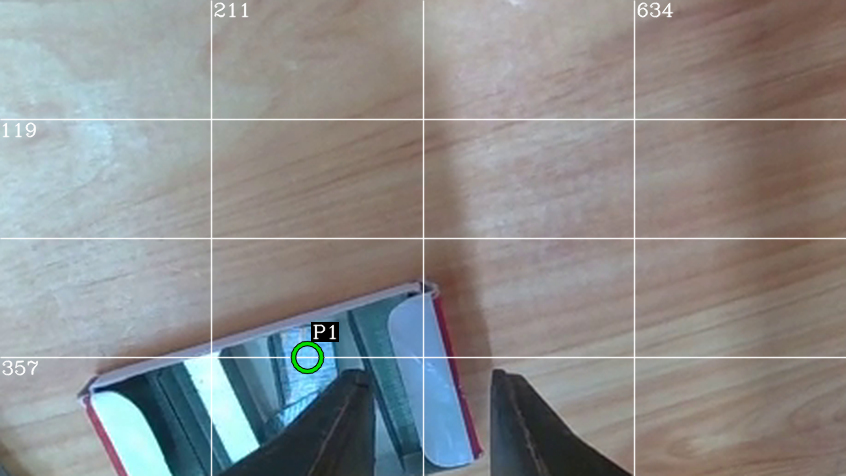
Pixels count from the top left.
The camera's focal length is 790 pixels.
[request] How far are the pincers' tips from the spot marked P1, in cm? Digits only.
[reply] 2.2
